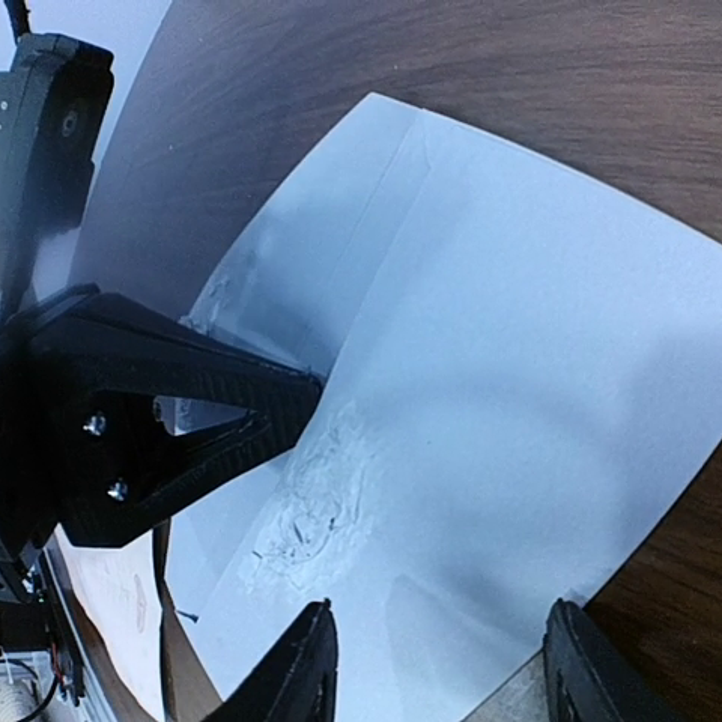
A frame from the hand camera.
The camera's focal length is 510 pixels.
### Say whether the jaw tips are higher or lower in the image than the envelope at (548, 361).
lower

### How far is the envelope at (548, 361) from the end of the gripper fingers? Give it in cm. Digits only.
5.9

